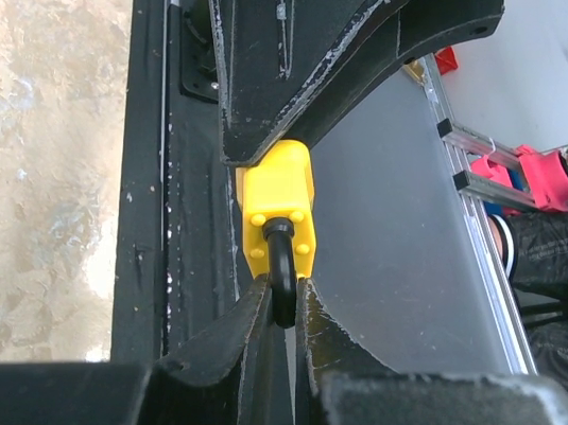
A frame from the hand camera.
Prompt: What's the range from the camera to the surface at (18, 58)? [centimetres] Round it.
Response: Roughly 36 cm

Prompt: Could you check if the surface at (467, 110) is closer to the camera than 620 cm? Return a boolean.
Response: True

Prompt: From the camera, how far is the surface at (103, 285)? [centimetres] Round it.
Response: Roughly 32 cm

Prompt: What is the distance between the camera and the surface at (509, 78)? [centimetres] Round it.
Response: Roughly 236 cm

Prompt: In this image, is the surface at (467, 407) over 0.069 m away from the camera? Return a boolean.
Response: False

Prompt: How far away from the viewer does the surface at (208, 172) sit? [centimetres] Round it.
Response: Roughly 42 cm

